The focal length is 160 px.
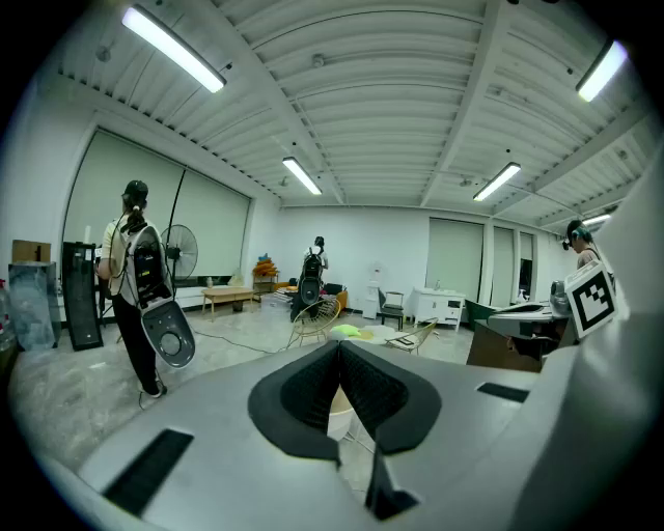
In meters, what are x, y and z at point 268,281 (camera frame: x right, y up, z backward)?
(-1.743, -0.406, -3.956)

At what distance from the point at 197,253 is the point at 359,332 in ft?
8.187

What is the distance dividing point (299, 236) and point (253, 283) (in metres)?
1.635

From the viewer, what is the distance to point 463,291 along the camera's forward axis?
2994 millimetres

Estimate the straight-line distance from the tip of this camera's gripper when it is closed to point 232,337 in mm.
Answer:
2229

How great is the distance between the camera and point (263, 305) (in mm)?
2973

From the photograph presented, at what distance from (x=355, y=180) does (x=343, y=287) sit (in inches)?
92.28

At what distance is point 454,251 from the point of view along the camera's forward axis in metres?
3.074

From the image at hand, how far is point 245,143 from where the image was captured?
1.825 m

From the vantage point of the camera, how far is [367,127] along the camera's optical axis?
1495 millimetres

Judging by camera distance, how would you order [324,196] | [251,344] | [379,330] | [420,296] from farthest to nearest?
[324,196] → [420,296] → [379,330] → [251,344]

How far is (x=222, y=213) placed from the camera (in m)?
2.676

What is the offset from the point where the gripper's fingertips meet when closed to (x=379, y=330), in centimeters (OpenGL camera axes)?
(61.5, -83.6, -193.0)

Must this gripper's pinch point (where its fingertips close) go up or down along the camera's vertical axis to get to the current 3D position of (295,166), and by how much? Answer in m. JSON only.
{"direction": "up", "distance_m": 1.449}

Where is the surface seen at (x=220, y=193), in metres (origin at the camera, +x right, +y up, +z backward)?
(-2.239, 1.440, -2.532)

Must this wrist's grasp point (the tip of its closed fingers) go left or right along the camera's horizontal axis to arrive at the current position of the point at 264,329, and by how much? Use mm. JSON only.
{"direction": "left", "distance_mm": 1058}

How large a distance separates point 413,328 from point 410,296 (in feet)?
2.517

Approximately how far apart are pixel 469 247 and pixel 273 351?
433.7 centimetres

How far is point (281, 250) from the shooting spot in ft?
13.404

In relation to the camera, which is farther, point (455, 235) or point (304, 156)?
point (455, 235)

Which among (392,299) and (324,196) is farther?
(324,196)

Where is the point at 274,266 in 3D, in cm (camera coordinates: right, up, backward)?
(-161.4, 0.7, -408.4)

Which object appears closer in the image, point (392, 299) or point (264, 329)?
point (264, 329)

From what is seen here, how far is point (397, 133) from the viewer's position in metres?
1.503

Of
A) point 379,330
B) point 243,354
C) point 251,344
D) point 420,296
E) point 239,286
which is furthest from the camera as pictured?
point 239,286

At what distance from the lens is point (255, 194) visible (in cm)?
316.6

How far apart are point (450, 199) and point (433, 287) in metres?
2.007
